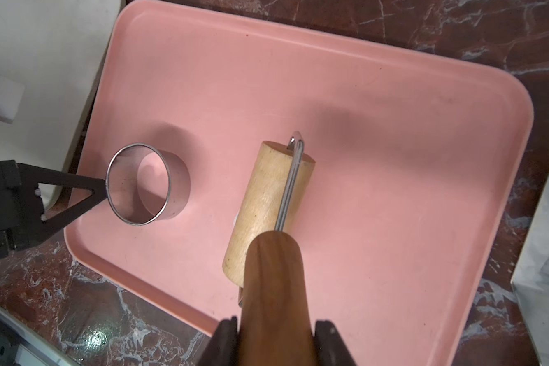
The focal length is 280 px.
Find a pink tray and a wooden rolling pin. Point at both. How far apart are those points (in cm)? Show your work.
Pink tray: at (401, 138), depth ≈ 22.6 cm
Wooden rolling pin: at (264, 201), depth ≈ 17.3 cm
Gap in the image plane ≈ 11.8 cm
Depth gap = 22.6 − 17.3 = 5.3 cm
Straight-line distance = √(gap in the image plane² + depth gap²) = √(11.8² + 5.3²) = 12.9 cm
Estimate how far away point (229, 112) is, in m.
0.27
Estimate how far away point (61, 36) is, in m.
0.33
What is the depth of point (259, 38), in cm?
26.0
